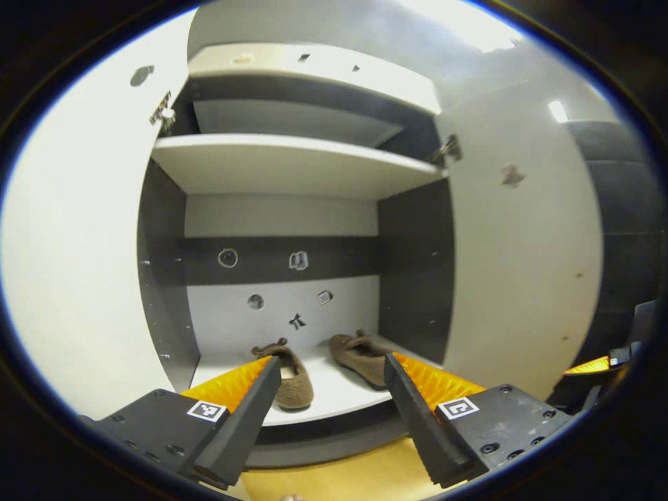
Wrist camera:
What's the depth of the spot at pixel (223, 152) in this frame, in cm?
26.6 cm.
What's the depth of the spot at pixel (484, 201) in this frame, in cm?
29.4 cm.
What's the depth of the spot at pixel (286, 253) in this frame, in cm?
51.0 cm.
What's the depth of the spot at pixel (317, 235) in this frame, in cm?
53.8 cm.
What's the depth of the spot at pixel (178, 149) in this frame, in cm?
22.3 cm.
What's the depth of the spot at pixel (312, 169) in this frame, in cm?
36.5 cm.
